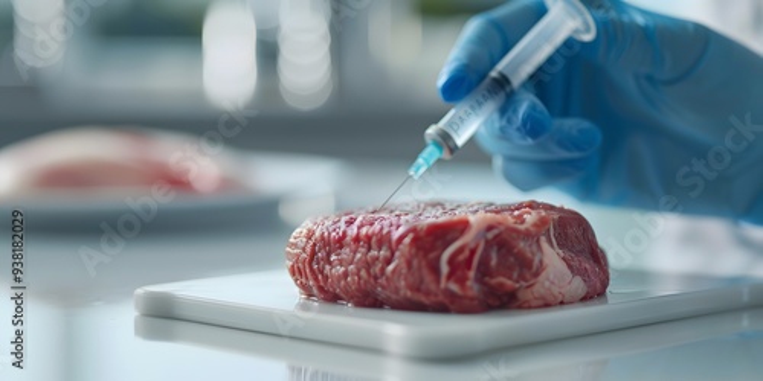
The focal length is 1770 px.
In three-dimensional space, how far apart are the raw steak @ (450, 256) and the syringe barrel @ (469, 115)?
Answer:
I get 13.4 cm.
How far off is the spot at (621, 316) from the spot at (482, 246)?
Answer:
Roughly 5.2 cm.
Compare the depth of the spot at (621, 316) and the syringe barrel @ (469, 115); which is closer to the camera?
Answer:
The closer one is the spot at (621, 316).
Kindly provide the distance between the spot at (508, 25) and the spot at (699, 44).
Answer:
They're about 8.3 cm apart.
is the spot at (699, 44) nearer to camera compared to the raw steak @ (450, 256)
Reply YES or NO.
Answer:
NO
Range to the spot at (508, 25)?
Answer:
I'd estimate 76.4 cm.
